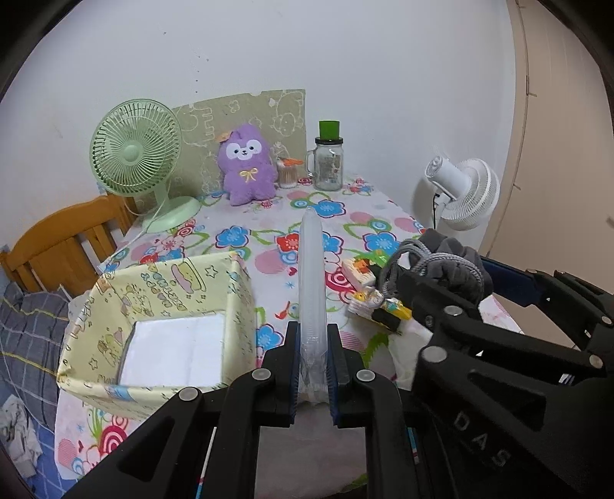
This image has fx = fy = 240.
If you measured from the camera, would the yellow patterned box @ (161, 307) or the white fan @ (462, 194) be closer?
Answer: The yellow patterned box.
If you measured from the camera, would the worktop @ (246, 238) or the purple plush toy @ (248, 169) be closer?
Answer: The worktop.
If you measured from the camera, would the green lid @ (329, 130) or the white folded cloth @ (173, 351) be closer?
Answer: The white folded cloth.
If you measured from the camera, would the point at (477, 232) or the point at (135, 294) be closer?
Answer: The point at (135, 294).
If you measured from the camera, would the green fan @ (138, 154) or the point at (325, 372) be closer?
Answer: The point at (325, 372).
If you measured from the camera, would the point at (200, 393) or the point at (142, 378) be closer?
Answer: The point at (200, 393).
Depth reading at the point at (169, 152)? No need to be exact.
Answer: 0.38 metres.
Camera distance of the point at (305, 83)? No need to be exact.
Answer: 0.51 metres.
